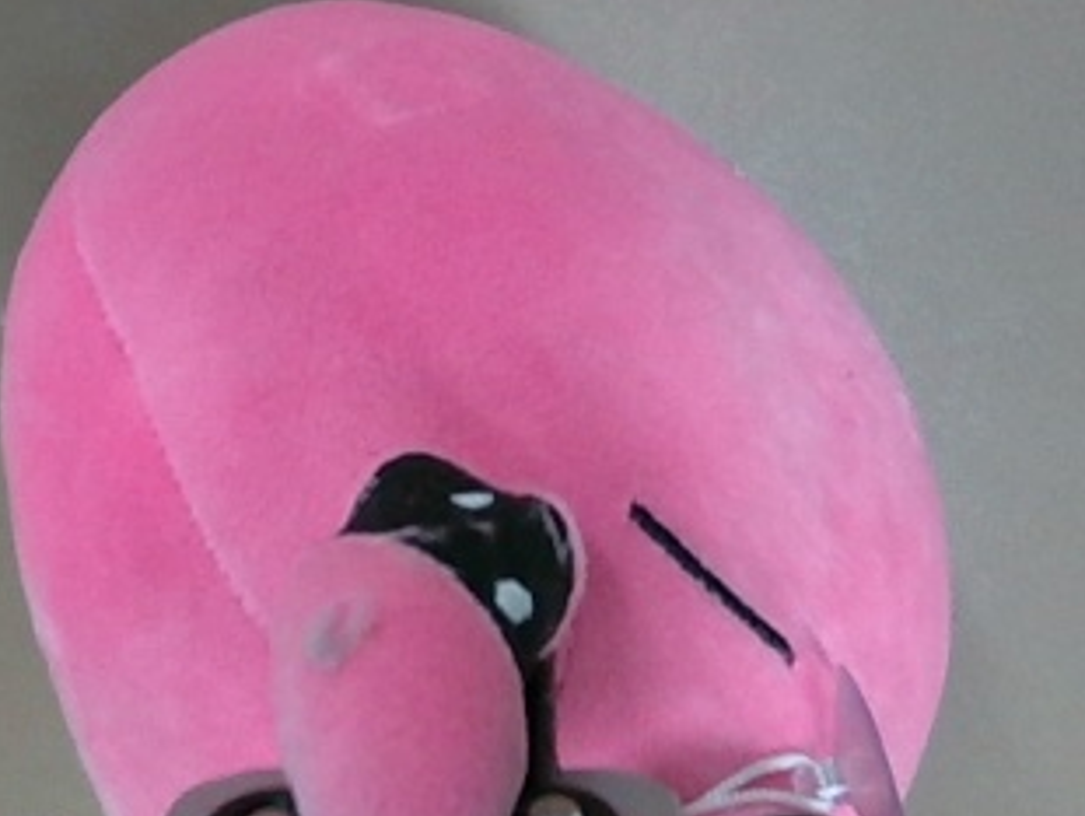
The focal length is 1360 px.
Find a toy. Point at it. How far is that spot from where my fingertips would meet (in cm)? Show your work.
Where the fingertips would meet: pixel (444, 712), depth ~ 16.4 cm
Toy: pixel (365, 250), depth ~ 26.0 cm
Forward = object depth - fingertip depth = 26.0 - 16.4 = 9.6 cm
Right of the fingertips ~ -2.1 cm
Down from the fingertips ~ -5.4 cm
Straight-line distance = sqrt(forward**2 + right**2 + down**2) = sqrt(9.6**2 + (-2.1)**2 + (-5.4)**2) = 11.2 cm
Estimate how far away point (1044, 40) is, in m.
0.35
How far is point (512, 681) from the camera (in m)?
0.14
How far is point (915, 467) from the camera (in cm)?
31.0
